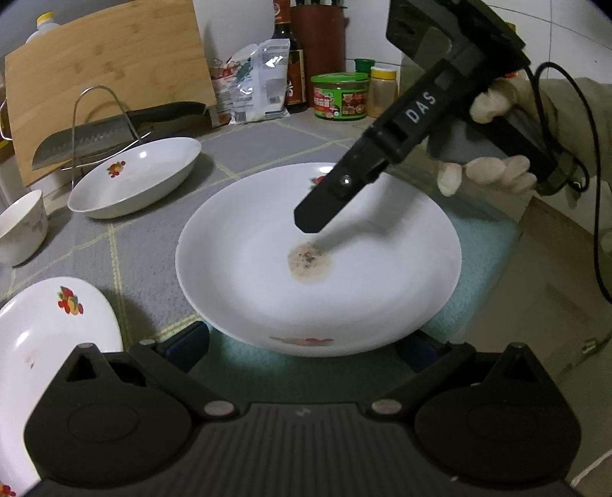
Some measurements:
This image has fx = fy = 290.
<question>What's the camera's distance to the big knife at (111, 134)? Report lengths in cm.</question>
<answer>Approximately 32.9 cm.</answer>
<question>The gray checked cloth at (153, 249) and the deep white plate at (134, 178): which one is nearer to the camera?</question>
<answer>The gray checked cloth is closer.</answer>
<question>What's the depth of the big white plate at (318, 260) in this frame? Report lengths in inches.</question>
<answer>Its depth is about 7.7 in.</answer>
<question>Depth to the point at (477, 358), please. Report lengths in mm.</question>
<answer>I'd estimate 80 mm.</answer>
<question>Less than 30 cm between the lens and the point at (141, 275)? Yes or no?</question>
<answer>yes</answer>
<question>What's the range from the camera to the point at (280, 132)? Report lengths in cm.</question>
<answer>It's about 41.9 cm away.</answer>
